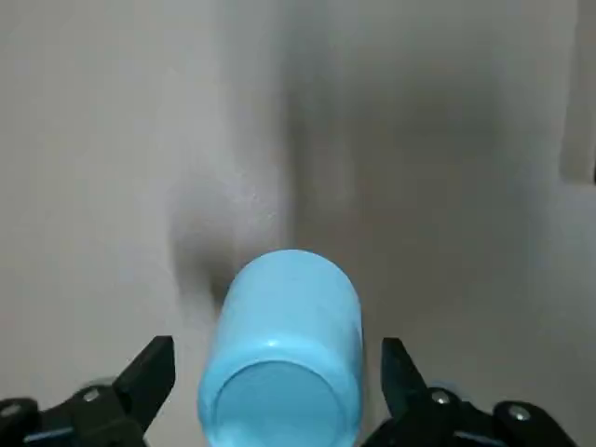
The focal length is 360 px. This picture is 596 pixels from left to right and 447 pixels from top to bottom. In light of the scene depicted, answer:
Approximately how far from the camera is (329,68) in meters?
0.178

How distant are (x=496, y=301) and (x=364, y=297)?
7.0 cm

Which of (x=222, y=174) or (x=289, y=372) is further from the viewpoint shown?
(x=222, y=174)

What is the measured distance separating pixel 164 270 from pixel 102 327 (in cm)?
5.0

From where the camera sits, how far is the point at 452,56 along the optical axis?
17.5 centimetres

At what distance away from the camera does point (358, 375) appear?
0.406 feet

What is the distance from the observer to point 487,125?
179 mm

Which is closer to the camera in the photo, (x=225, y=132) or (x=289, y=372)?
(x=289, y=372)

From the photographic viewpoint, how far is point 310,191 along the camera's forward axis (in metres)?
0.187

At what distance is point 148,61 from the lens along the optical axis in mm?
181

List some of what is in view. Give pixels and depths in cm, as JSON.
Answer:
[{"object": "light blue cup", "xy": [283, 321], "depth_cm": 12.2}]

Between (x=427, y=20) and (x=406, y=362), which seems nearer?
(x=406, y=362)

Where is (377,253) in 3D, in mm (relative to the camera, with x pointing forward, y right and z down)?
(190, 41, 13)

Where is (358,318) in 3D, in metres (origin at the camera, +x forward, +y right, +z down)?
(0.163, 0.027, 0.040)

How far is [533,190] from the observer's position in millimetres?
182

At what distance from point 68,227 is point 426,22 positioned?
21.2 cm

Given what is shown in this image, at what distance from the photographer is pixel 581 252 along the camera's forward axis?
18.5cm

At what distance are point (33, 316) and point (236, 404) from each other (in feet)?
0.517
